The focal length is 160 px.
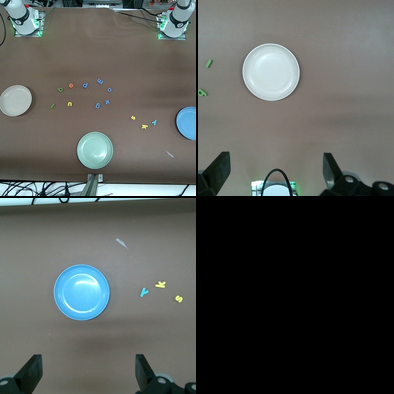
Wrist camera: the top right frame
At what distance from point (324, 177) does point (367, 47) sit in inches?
21.60

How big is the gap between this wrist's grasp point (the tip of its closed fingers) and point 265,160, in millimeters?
551

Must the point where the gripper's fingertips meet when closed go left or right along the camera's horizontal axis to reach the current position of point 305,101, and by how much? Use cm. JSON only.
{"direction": "right", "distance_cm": 5.3}

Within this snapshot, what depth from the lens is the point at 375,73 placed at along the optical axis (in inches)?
23.55

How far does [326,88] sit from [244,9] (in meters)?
0.40

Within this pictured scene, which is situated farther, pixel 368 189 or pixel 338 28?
pixel 338 28

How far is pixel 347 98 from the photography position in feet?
2.02

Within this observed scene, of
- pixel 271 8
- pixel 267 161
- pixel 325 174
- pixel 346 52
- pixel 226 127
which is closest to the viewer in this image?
pixel 325 174

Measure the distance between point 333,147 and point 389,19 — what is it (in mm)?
516

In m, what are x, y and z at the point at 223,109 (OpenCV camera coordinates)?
(-0.281, 0.043, 0.597)

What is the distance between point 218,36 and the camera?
529 millimetres

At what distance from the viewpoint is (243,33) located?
0.53m

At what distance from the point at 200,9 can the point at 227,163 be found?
56.6 centimetres

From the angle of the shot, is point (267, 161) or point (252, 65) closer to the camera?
point (252, 65)

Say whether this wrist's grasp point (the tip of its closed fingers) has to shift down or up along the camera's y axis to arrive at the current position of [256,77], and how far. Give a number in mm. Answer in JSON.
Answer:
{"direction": "up", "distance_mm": 134}

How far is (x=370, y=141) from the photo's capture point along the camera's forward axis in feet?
2.19

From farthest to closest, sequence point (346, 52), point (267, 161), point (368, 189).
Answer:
point (267, 161) → point (346, 52) → point (368, 189)

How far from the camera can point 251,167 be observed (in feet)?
2.19

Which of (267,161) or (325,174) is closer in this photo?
(325,174)

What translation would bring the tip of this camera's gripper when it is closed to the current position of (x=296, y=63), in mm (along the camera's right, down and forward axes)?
(22, -178, 385)

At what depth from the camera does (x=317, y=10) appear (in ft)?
1.74

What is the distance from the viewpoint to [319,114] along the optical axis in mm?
625

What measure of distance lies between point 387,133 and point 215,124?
2.298 ft

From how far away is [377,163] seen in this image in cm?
69.7

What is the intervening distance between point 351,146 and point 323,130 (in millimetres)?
145

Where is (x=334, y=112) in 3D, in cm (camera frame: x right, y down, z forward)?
(15.2, 5.5, 62.6)

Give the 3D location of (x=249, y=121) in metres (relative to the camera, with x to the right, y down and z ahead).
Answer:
(-0.183, 0.093, 0.616)
